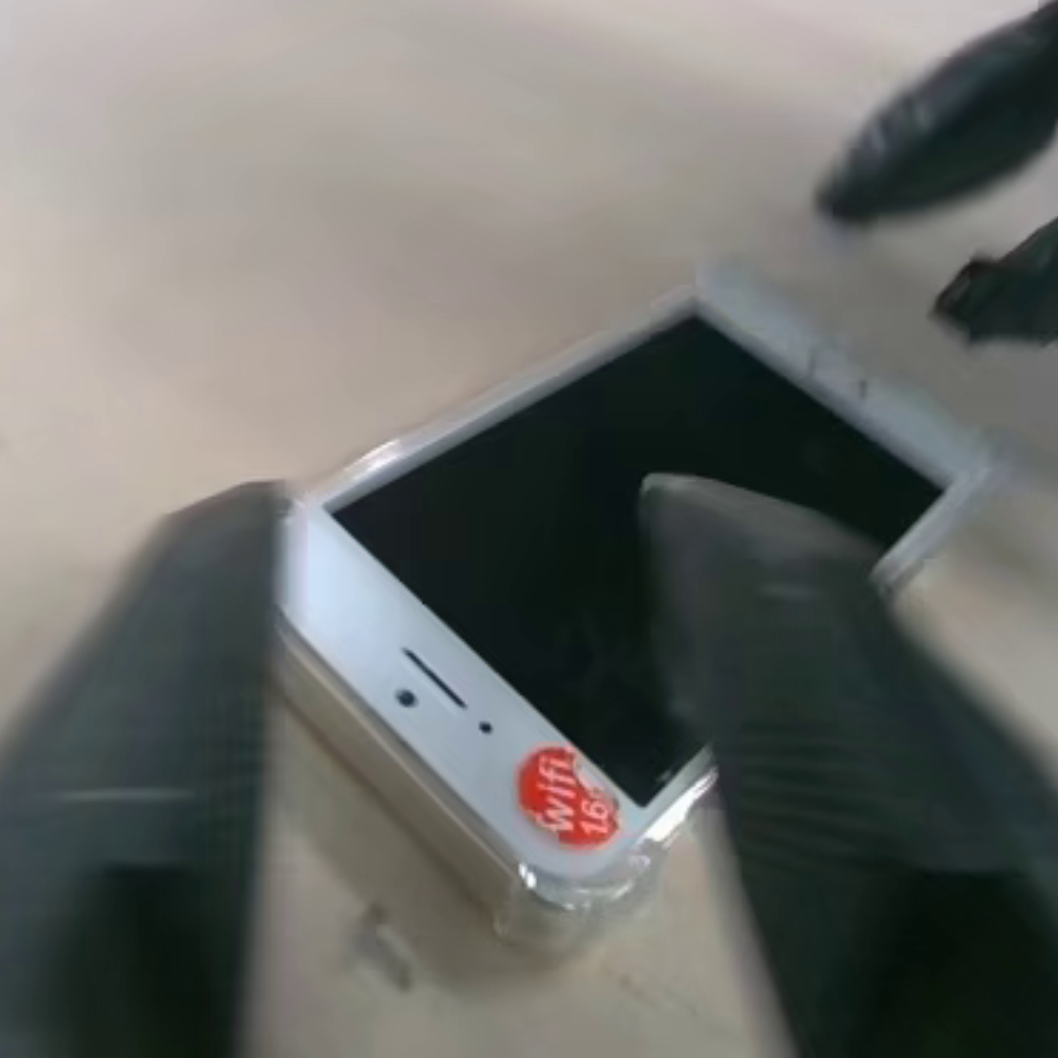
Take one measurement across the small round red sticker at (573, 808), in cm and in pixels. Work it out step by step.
True size ≈ 1.1 cm
Edge pixels: (528, 757), (603, 843)
Size in pixels = √((603 - 528)² + (843 - 757)²) = 114 px
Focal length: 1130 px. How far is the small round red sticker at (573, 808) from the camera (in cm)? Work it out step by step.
Distance from the camera = focal length × true size / size in pixels = 1130 × 1.1 / 114 = 10.9 cm
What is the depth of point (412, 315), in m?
0.173
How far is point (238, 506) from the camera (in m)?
0.113
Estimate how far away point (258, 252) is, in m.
0.174
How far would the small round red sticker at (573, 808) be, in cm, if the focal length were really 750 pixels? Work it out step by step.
Distance from the camera = focal length × true size / size in pixels = 750 × 1.1 / 114 = 7.2 cm
